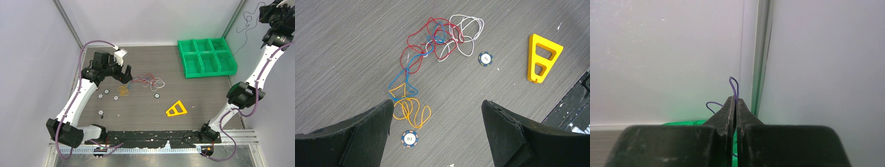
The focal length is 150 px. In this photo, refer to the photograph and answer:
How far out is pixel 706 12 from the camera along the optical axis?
0.356 meters

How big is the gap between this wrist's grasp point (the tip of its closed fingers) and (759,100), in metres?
0.400

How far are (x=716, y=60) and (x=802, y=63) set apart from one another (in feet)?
0.905

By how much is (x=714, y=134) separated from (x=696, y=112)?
24.53 inches

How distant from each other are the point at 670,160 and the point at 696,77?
1.590ft

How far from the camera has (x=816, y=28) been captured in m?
0.193

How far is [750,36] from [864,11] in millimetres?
292

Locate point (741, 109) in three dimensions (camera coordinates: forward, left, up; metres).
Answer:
(0.111, -0.002, -0.018)

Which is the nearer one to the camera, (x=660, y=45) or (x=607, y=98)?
(x=660, y=45)

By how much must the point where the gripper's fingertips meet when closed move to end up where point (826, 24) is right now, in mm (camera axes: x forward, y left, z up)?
(24, -106, 86)

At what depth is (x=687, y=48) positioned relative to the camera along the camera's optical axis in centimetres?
42.0

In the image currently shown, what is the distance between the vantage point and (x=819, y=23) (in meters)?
0.185

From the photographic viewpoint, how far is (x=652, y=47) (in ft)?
1.363

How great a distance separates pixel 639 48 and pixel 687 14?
18.2cm

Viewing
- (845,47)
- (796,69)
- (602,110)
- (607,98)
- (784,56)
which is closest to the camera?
(845,47)

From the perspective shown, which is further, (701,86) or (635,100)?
(635,100)

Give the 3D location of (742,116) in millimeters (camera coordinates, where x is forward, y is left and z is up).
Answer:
(96, -2, -21)

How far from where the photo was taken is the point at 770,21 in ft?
1.180

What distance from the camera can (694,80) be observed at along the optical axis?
1.662 ft

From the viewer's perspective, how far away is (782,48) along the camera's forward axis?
0.999ft

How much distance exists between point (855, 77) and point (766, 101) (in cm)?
31.9

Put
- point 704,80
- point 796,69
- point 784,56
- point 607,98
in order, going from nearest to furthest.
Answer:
point 796,69 → point 784,56 → point 704,80 → point 607,98

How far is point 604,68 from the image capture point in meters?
0.463

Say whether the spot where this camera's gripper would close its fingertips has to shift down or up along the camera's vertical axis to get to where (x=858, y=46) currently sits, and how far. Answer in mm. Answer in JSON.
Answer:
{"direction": "up", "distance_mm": 51}

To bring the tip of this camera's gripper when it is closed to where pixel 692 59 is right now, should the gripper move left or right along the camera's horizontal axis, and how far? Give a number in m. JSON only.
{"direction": "left", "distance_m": 0.134}

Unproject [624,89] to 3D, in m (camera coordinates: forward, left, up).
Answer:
(0.525, 0.401, -0.018)

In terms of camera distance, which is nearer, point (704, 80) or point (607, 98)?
point (704, 80)
